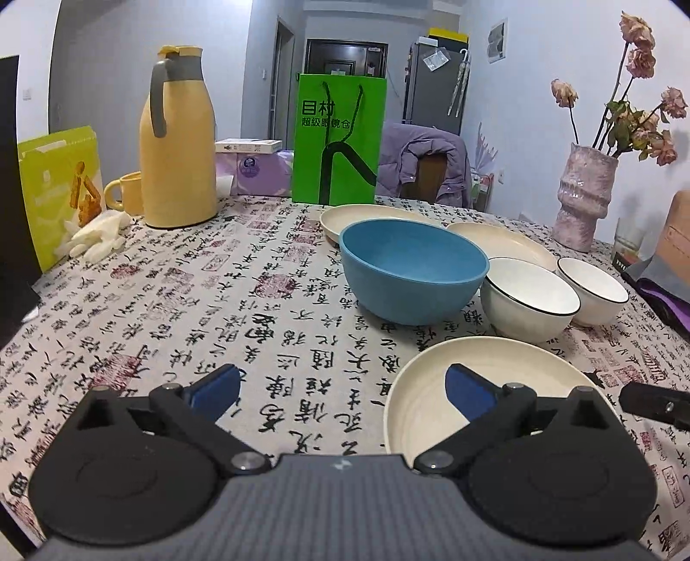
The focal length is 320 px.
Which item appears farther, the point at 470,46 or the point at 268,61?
the point at 268,61

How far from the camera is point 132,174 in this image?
0.551 m

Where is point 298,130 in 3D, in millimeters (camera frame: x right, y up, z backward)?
(-88, 306, -577)

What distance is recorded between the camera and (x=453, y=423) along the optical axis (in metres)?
0.209

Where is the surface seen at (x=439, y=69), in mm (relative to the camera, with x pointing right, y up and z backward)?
(911, 2058, -2445)

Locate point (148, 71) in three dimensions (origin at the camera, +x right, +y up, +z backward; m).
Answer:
(-1.875, 2.065, -2.150)

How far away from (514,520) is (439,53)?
334.5 cm

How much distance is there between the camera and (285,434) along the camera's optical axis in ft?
0.632

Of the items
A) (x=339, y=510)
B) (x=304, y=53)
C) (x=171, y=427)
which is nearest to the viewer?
(x=339, y=510)

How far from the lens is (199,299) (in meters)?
0.316

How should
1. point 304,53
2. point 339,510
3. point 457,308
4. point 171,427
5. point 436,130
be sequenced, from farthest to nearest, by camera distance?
1. point 304,53
2. point 436,130
3. point 457,308
4. point 171,427
5. point 339,510

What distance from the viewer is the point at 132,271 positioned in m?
0.351

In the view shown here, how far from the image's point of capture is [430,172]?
3.957ft

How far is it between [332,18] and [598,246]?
4.836m

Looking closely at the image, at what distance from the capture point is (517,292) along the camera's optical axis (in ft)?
1.077

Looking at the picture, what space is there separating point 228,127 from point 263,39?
3.379 feet

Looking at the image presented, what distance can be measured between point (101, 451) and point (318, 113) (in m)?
0.628

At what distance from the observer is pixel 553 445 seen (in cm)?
5.3

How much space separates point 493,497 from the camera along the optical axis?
1.68 inches

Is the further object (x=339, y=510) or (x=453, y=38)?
(x=453, y=38)

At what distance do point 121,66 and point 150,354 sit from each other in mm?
3605

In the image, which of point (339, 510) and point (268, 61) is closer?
point (339, 510)

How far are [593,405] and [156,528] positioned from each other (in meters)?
0.108
